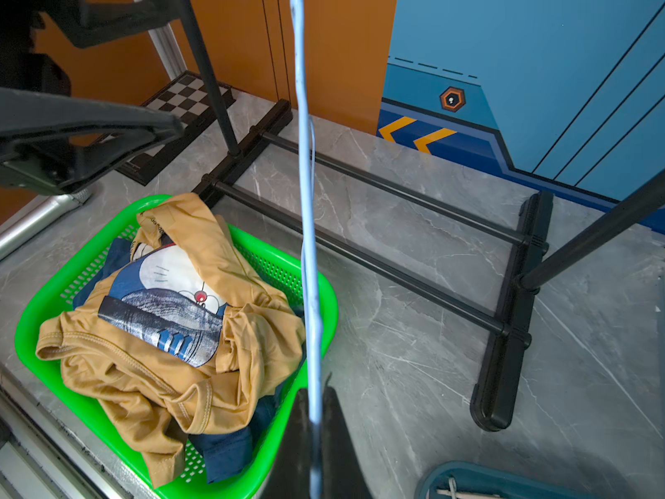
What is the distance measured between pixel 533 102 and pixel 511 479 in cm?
50.7

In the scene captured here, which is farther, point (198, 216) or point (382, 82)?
point (382, 82)

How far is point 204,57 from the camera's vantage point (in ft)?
1.346

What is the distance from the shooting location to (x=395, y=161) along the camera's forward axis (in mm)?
609

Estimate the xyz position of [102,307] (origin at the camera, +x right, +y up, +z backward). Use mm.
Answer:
(-258, -60, -299)

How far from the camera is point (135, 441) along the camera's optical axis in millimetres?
276

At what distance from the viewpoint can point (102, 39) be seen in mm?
156

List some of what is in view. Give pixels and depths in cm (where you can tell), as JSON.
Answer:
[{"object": "t-shirts", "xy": [184, 302], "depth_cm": 33.6}, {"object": "hanger", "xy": [306, 172]}]

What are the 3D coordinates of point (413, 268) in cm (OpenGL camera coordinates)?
(13.7, -2.9, -48.7)

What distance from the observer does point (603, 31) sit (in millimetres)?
389

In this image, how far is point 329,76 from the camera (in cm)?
60.6

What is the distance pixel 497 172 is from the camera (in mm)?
603

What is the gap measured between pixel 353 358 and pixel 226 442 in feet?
0.627

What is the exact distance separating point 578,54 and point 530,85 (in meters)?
0.062

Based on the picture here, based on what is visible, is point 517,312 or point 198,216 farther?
point 517,312

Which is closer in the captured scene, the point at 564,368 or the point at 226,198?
the point at 564,368

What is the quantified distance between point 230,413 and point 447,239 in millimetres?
424

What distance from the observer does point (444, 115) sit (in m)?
0.563
